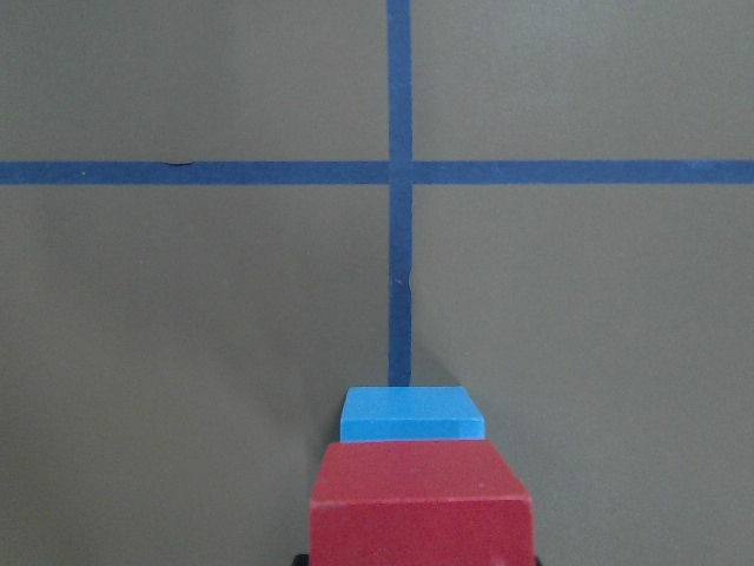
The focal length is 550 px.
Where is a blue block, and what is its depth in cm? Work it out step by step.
Pixel: (411, 414)
Endpoints: (341, 415), (482, 415)
Size in pixels = 482 - 341 = 141 px
True size ≈ 5.0 cm
Distance = focal length × true size / size in pixels = 550 × 5.0 / 141 = 19.5 cm
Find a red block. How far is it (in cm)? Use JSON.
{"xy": [418, 500], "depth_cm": 12.7}
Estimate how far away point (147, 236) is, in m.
0.238
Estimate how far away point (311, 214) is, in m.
0.237
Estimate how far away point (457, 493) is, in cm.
12.9
